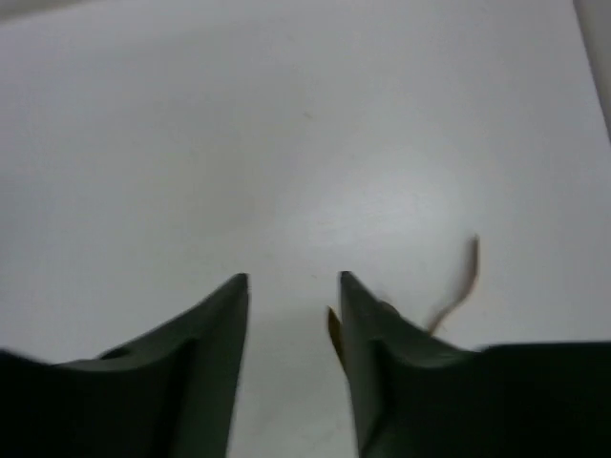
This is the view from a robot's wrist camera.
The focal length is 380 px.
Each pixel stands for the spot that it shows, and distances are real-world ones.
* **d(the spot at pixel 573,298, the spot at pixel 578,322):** 2.2 cm.
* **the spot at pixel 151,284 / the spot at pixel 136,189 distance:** 9.7 cm.
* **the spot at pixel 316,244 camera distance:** 35.5 cm.
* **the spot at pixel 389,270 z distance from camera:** 34.7 cm.
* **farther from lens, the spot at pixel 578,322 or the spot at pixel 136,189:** The spot at pixel 136,189.
